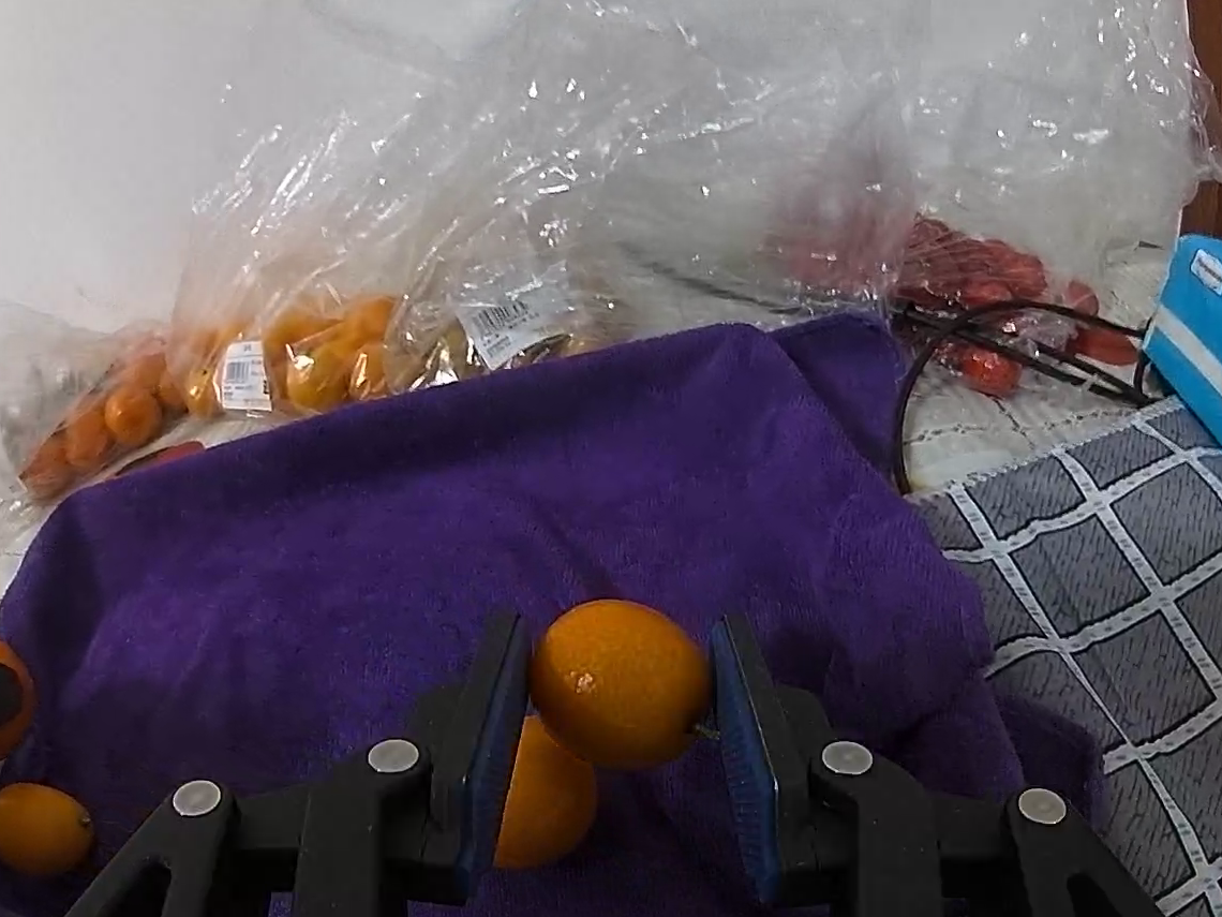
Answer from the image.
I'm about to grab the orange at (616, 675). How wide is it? 3.0 cm
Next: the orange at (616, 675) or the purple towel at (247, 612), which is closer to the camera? the orange
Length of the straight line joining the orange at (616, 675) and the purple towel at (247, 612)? 17.1 cm
